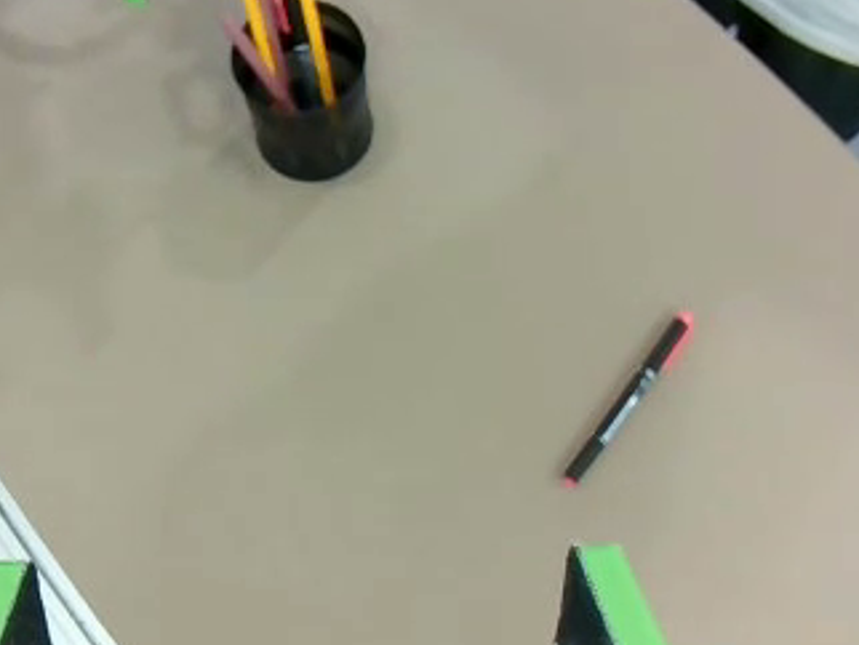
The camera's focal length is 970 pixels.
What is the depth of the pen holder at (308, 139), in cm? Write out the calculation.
Real span ≈ 12.1 cm
Edges: (293, 0), (311, 181)
Span in pixels = √((311 - 293)² + (181 - 0)²) = 182 px
Distance = focal length · real span / span in pixels = 970 · 12.1 / 182 = 64.5 cm
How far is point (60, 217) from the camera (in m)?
0.669
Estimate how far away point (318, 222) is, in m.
0.645
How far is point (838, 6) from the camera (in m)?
0.700
